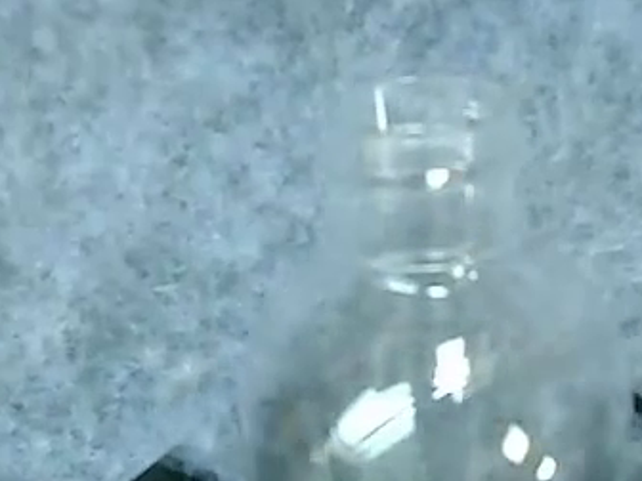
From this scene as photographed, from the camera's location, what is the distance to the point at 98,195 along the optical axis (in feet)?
0.351

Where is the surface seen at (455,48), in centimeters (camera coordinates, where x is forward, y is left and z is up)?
(9.7, -1.5, 2.1)

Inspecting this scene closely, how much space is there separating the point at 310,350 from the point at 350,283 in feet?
0.033

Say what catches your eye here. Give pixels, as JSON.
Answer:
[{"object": "uncapped clear bottle", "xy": [436, 312]}]

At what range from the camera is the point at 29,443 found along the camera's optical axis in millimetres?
125

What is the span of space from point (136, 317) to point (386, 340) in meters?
0.034

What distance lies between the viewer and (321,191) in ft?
0.338

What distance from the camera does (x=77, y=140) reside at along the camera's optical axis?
0.104 m

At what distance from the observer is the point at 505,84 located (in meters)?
0.099

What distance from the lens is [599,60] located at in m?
0.097

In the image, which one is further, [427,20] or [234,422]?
[234,422]

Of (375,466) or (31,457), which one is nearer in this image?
(375,466)

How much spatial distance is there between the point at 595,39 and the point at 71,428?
0.285 feet

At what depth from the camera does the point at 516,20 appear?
9.6cm

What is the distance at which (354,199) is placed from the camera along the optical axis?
101 millimetres

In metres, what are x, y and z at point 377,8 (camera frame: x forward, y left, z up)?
(0.096, -0.006, 0.025)
